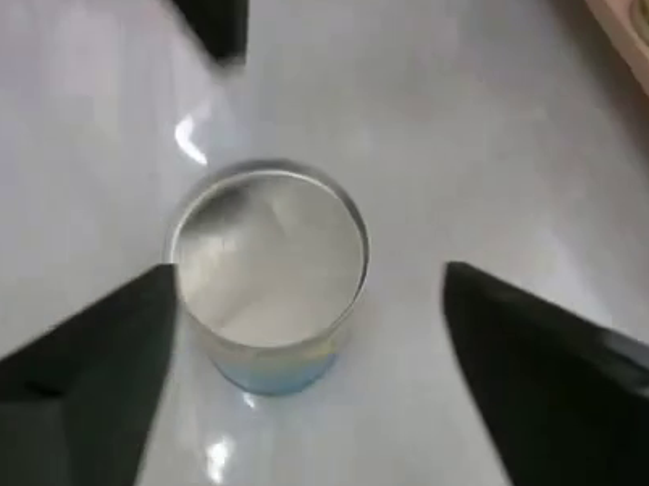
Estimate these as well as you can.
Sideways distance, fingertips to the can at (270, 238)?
left: 1.2cm
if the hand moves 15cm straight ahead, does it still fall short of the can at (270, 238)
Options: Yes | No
No
